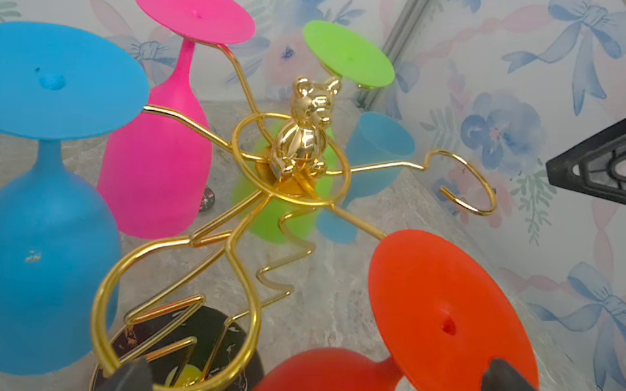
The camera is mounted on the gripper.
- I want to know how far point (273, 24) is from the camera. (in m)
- About 0.693 m
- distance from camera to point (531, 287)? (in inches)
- About 30.3 in
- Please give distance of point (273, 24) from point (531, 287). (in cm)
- About 62.1 cm
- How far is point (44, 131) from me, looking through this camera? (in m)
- About 0.157 m
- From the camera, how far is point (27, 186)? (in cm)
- About 21.0 cm
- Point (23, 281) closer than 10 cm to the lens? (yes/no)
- No
